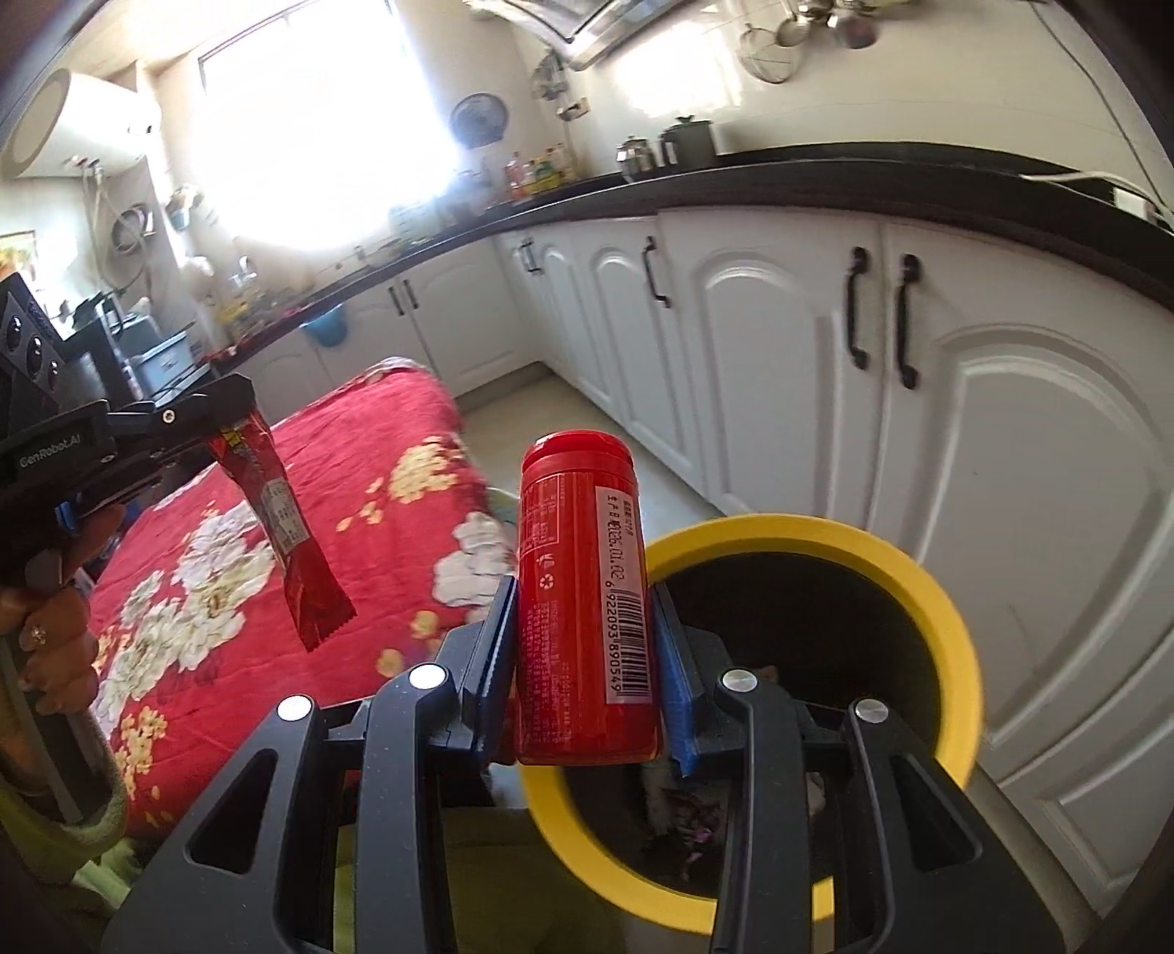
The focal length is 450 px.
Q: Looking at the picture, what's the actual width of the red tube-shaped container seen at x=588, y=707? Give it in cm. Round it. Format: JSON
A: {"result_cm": 3}
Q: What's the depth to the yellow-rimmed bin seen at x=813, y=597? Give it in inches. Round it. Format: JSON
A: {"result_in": 12}
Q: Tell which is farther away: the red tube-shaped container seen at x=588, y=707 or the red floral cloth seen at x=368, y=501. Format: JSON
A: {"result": "red floral cloth"}
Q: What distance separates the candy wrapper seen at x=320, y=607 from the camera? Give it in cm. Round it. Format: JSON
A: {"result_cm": 14}
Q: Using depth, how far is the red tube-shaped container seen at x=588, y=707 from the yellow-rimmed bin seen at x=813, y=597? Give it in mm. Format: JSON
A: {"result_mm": 270}
